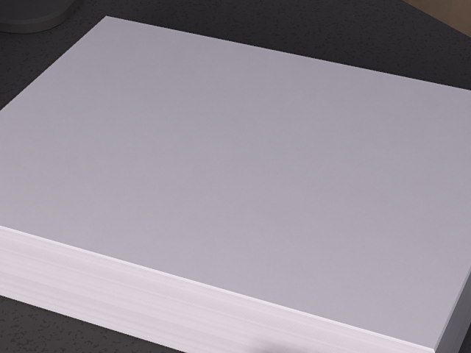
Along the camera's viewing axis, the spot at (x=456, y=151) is 53.2 cm out.
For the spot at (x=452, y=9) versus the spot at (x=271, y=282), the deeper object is the spot at (x=452, y=9).
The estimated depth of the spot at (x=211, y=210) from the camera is 50.0 cm.
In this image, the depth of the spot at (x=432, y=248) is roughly 47.6 cm.
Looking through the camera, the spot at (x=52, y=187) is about 51.6 cm away.
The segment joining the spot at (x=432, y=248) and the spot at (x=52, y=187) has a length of 16.6 cm.
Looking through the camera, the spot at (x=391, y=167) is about 52.2 cm away.
